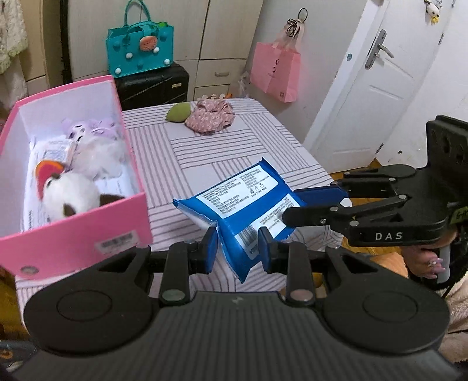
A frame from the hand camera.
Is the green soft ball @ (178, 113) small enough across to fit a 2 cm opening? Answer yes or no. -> no
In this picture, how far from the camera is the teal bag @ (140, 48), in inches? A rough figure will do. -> 27 in, roughly.
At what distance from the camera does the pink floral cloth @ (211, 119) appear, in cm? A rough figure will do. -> Estimated at 40 cm.
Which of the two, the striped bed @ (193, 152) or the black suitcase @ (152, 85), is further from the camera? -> The black suitcase is farther.
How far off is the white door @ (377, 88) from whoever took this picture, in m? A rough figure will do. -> 0.92 m.
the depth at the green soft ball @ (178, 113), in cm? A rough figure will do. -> The depth is 41 cm.
